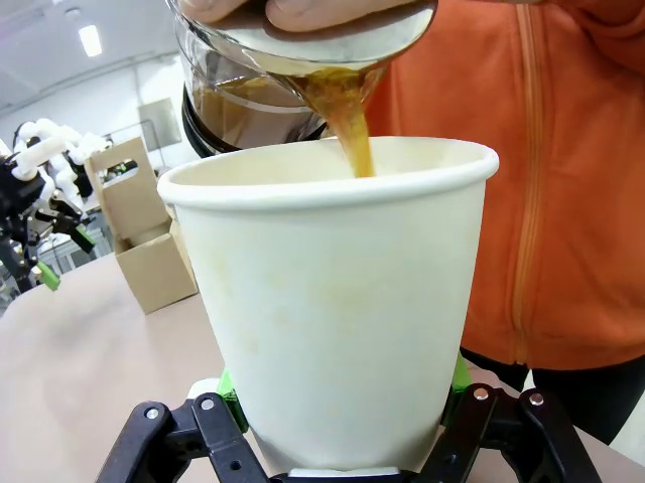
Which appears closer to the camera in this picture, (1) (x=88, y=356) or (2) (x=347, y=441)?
(2) (x=347, y=441)

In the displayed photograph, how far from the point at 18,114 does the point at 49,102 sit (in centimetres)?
63.2

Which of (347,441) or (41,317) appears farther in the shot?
(41,317)

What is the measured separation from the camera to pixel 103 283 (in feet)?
1.951

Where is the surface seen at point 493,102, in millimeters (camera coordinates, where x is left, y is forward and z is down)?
(-112, 211, -97)

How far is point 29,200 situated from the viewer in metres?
0.355

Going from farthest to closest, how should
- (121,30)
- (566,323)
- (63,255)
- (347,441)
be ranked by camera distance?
1. (121,30)
2. (63,255)
3. (566,323)
4. (347,441)

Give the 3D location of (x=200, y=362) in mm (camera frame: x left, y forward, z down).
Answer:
(119, 332, 111)

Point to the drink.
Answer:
[355,136]

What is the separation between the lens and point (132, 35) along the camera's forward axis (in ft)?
12.845

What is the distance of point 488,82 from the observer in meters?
0.208

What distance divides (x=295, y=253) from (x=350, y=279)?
0.41 inches

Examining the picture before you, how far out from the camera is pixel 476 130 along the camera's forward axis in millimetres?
228

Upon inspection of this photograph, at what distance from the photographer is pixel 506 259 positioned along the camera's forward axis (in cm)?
24.5

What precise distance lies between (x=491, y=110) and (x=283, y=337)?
21.7 cm

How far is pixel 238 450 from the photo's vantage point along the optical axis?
79 mm

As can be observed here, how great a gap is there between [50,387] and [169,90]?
20.932ft

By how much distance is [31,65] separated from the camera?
316.4 cm
